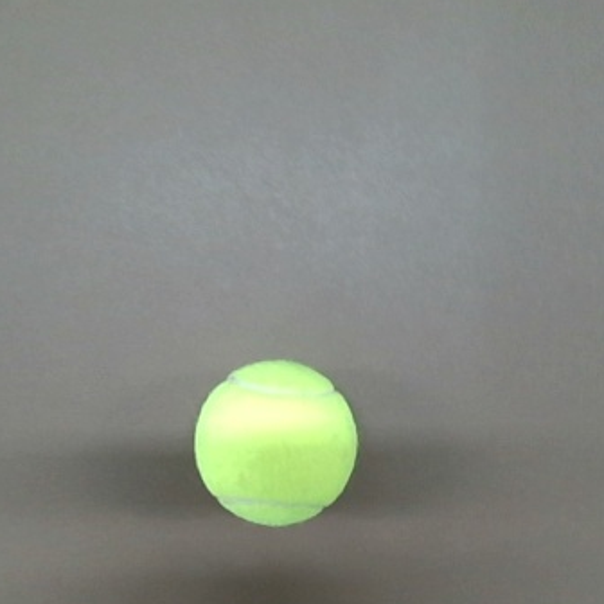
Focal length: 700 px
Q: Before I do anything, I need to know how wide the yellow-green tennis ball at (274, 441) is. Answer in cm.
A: Looks like 6.4cm.
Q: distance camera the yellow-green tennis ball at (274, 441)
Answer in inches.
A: That's 10.3in.
